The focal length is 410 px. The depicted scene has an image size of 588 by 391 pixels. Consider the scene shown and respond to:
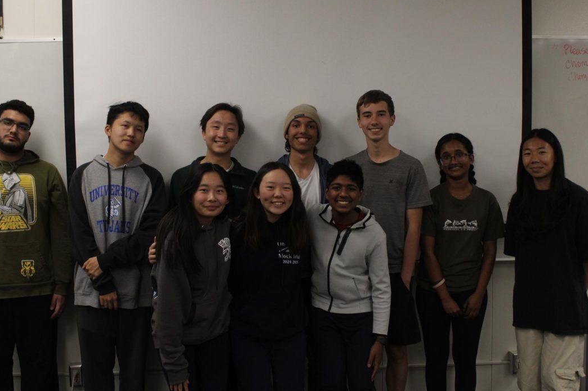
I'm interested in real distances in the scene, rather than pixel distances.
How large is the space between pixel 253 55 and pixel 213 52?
0.71 ft

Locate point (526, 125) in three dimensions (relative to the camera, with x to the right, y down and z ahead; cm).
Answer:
(133, -40, 241)

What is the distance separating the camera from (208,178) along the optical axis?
1719 millimetres

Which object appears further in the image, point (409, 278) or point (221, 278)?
point (409, 278)

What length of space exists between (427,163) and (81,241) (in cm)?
187

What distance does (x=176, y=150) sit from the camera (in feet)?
7.53

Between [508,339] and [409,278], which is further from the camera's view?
[508,339]

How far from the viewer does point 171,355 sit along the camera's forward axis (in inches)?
62.8

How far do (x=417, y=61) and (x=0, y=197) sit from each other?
2.33 m

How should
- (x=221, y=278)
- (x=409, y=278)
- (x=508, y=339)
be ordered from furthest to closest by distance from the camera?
(x=508, y=339), (x=409, y=278), (x=221, y=278)

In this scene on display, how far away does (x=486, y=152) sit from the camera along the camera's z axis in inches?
95.4

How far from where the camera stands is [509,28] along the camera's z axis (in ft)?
7.86

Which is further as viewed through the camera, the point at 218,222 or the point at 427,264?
the point at 427,264

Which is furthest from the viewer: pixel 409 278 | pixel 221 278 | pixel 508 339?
pixel 508 339

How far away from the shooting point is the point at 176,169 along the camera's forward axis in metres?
2.30

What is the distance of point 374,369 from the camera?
1.79 metres

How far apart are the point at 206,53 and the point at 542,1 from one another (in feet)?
6.58

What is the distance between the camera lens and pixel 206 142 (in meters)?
2.14

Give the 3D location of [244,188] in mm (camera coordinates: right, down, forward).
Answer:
(-254, -34, 2110)

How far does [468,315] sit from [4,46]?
288cm

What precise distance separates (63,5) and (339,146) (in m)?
1.68

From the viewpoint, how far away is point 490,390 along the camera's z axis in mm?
2458

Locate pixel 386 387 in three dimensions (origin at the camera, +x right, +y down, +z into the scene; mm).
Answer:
(526, 1094, 2348)
